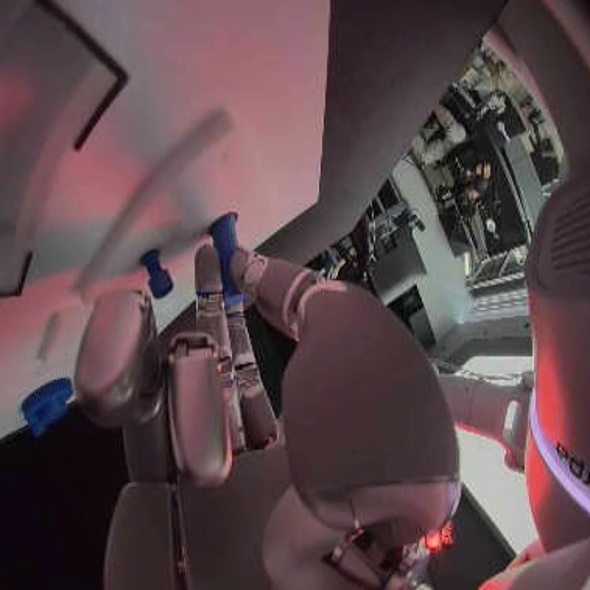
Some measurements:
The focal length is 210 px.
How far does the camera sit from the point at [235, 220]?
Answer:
Roughly 14.3 centimetres.
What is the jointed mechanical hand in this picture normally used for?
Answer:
It is used for gripping and moving objects.
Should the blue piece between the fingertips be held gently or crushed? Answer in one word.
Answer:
Gently
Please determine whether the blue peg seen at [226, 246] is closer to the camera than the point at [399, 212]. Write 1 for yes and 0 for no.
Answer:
1
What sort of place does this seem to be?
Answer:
An indoor robotics workspace
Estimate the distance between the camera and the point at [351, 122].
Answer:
Roughly 13.9 centimetres.
